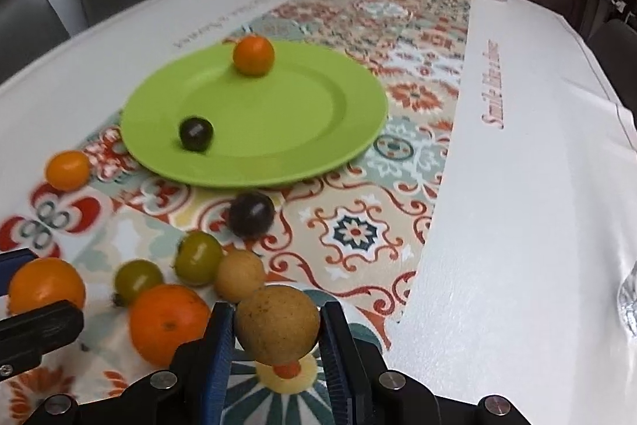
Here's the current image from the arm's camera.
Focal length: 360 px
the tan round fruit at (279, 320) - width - 2.7 cm.
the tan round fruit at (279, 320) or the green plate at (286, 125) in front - The tan round fruit.
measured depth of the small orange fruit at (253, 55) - 31.1 cm.
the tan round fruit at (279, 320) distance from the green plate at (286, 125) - 20.1 cm.
